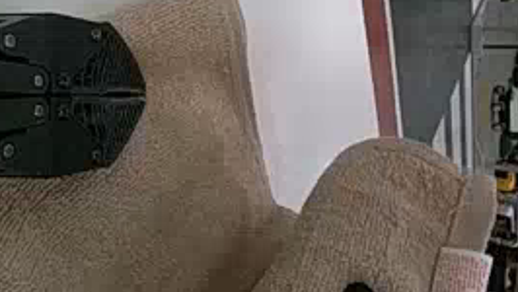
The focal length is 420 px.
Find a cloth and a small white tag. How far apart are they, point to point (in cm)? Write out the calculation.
Cloth: pixel (152, 244), depth ≈ 22.5 cm
Small white tag: pixel (462, 267), depth ≈ 20.6 cm
Gap in the image plane ≈ 15.8 cm
Depth gap = 22.5 - 20.6 = 1.9 cm
Total distance = √(gap in the image plane² + depth gap²) = √(15.8² + 1.9²) = 15.9 cm
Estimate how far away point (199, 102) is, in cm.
24.7
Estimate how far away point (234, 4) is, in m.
0.258
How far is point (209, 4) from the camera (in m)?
0.241
